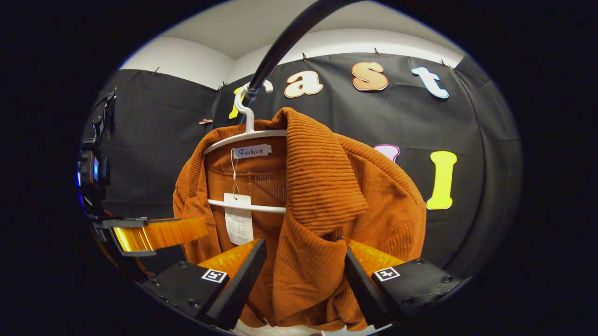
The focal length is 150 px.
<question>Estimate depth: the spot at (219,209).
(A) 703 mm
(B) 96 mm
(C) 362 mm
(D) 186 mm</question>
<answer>(D) 186 mm</answer>
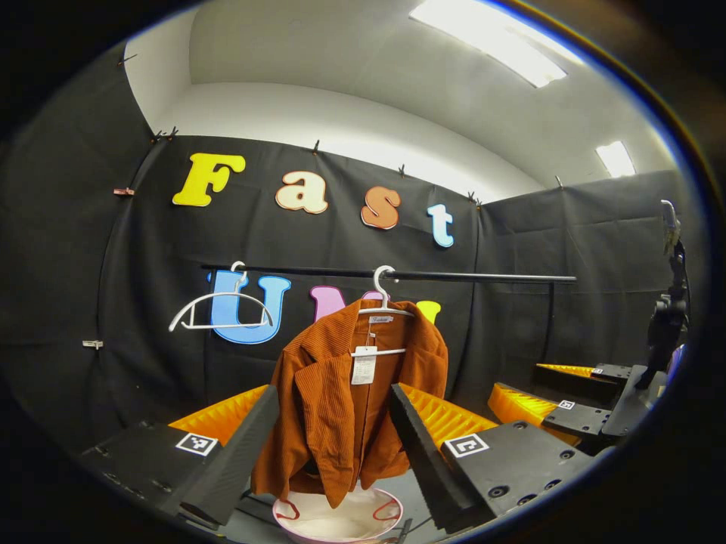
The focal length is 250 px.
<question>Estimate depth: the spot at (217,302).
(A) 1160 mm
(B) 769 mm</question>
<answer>(B) 769 mm</answer>
